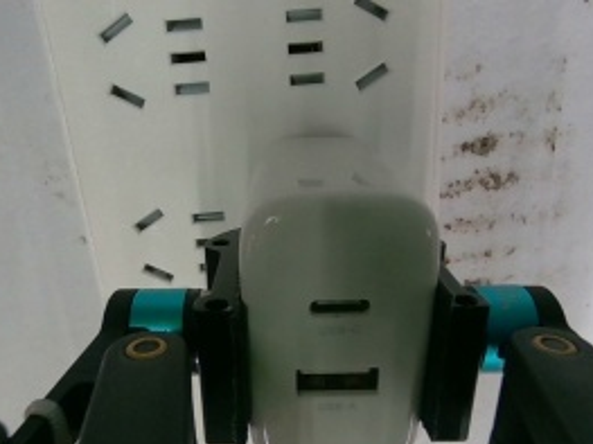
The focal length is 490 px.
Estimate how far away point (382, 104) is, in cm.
10.7
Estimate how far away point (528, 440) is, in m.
0.072
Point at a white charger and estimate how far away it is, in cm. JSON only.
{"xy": [341, 235], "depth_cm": 7.7}
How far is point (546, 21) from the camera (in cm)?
12.9
